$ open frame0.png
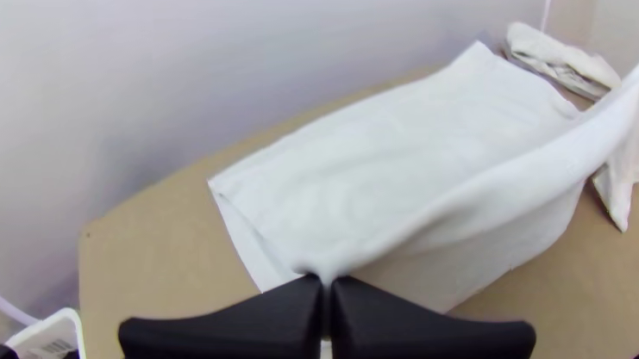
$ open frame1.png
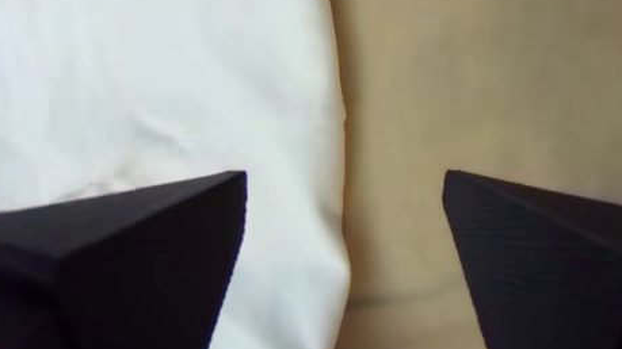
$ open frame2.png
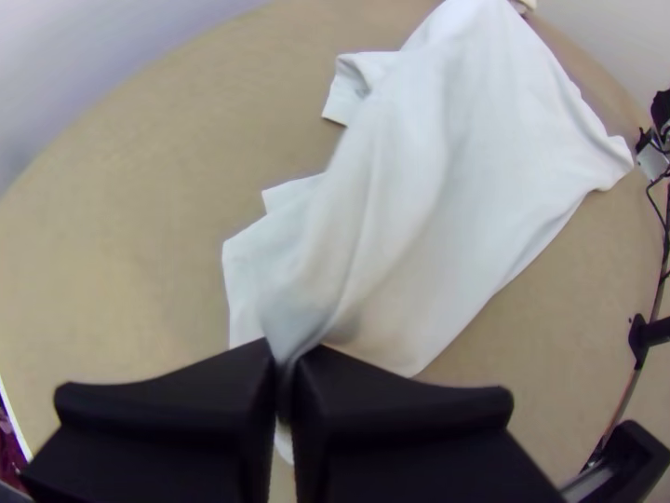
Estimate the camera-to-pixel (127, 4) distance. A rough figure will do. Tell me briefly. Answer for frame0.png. The camera is separated from pixel (127, 4) by 30 cm.
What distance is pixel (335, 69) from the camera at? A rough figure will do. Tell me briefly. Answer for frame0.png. The distance between the lens and pixel (335, 69) is 57 cm.
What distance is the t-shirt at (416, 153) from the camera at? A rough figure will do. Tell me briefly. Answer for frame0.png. The estimated depth of the t-shirt at (416, 153) from the camera is 40 cm.
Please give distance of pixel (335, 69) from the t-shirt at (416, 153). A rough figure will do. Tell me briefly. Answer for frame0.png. Going straight from pixel (335, 69) to the t-shirt at (416, 153) covers 27 cm.
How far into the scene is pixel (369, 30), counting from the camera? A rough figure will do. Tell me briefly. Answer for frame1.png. The camera is separated from pixel (369, 30) by 19 cm.
